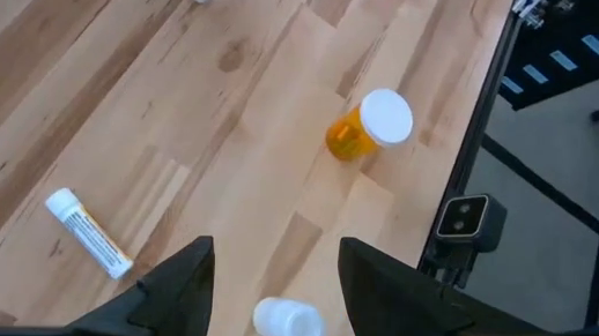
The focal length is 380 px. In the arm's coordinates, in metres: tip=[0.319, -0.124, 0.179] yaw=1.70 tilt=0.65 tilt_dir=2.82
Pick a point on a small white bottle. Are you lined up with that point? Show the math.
Small white bottle: at (66, 208)
Where the gripper would land if lowered vertically: (183, 269)
Gap right in the picture ≈ -0.085 m
Gap up in the picture ≈ 0.040 m
Picture right, in the arm's axes = (cos(yaw), sin(yaw)) = (cos(1.70), sin(1.70)) = (-0.129, 0.992)
Picture up, in the arm's axes = (-sin(yaw), cos(yaw)) = (-0.992, -0.129)
Move = gap right · picture right + gap up · picture up = -0.085 · (-0.129, 0.992) + 0.040 · (-0.992, -0.129) = (-0.029, -0.089) m
Target = tip + move = (0.319, -0.124) + (-0.029, -0.089) = (0.290, -0.213) m
Distance to move = √((-0.029)² + (-0.089)²) = 0.094 m
Lined up (within 0.02 m)? 0.094 ≥ 0.02, so no
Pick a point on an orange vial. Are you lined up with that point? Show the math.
Orange vial: at (375, 127)
Where the gripper would land if lowered vertically: (183, 269)
Gap right in the picture ≈ 0.133 m
Gap up in the picture ≈ 0.108 m
Picture right, in the arm's axes = (cos(yaw), sin(yaw)) = (cos(1.70), sin(1.70)) = (-0.129, 0.992)
Picture up, in the arm's axes = (-sin(yaw), cos(yaw)) = (-0.992, -0.129)
Move = gap right · picture right + gap up · picture up = 0.133 · (-0.129, 0.992) + 0.108 · (-0.992, -0.129) = (-0.124, 0.118) m
Target = tip + move = (0.319, -0.124) + (-0.124, 0.118) = (0.195, -0.006) m
Distance to move = √((-0.124)² + 0.118²) = 0.171 m
Lined up (within 0.02 m)? 0.171 ≥ 0.02, so no
